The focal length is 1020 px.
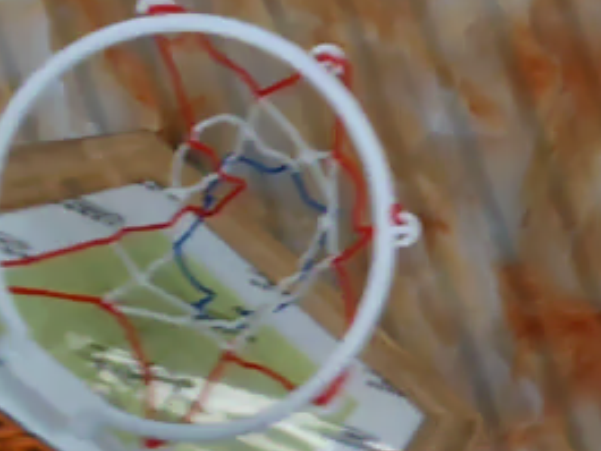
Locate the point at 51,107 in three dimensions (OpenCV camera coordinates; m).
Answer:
(-0.146, -0.068, 0.625)

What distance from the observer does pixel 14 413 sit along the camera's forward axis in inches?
13.57

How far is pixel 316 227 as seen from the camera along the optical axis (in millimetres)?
605

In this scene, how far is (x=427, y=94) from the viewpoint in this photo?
23.78 inches

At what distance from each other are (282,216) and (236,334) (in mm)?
127

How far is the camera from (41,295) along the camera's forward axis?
1.366 feet

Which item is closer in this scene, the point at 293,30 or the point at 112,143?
the point at 112,143

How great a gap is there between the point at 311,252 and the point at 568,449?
7.46 inches

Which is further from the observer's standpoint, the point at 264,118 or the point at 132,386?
the point at 264,118

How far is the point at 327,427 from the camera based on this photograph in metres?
0.477

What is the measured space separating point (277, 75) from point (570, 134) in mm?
175

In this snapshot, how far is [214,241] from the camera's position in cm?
56.7

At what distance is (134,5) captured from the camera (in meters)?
0.625

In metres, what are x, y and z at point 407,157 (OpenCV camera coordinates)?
(0.063, -0.040, 0.603)

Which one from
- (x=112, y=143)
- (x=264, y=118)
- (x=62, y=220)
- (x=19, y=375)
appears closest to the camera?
(x=19, y=375)

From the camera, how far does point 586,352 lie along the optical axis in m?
0.583

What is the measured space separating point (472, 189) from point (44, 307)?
279 millimetres

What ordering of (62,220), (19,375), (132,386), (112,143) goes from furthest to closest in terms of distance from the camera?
1. (112,143)
2. (62,220)
3. (132,386)
4. (19,375)

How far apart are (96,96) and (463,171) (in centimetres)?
22.0

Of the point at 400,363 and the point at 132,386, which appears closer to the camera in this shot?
the point at 132,386

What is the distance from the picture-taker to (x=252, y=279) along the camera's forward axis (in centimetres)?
55.8

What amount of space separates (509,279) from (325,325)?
11.3cm

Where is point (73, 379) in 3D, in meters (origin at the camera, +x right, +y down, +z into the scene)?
(-0.083, 0.057, 0.382)
